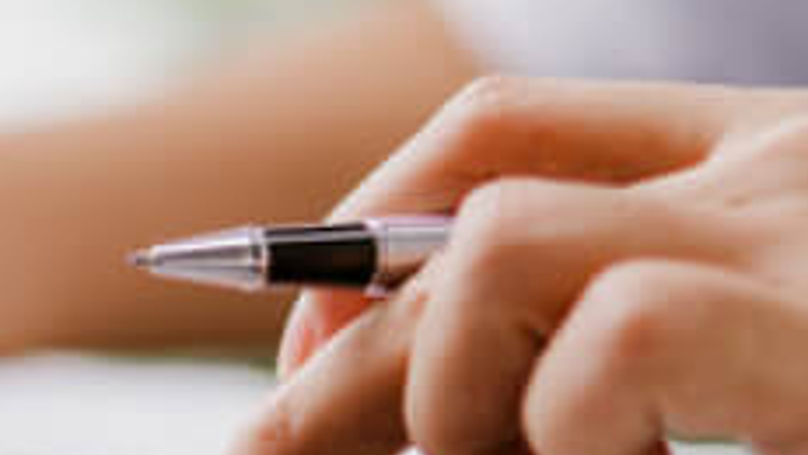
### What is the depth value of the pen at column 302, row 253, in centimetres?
52.3 centimetres

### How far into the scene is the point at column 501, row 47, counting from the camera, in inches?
38.5 inches

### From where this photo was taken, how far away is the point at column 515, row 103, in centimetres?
53.3 centimetres

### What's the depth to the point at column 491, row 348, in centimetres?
49.6 centimetres

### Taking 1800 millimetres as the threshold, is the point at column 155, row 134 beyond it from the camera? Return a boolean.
false

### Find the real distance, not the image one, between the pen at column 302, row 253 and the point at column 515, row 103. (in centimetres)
3.9 centimetres

